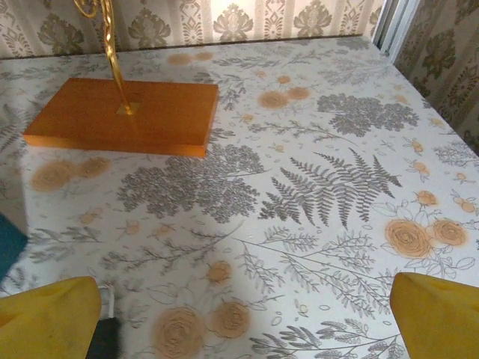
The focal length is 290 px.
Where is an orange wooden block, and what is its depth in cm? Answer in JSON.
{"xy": [84, 117], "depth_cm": 35.1}
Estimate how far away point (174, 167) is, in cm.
32.2
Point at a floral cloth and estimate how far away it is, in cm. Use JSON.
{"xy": [263, 248], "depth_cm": 26.1}
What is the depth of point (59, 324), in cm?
7.5
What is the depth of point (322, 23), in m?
0.521
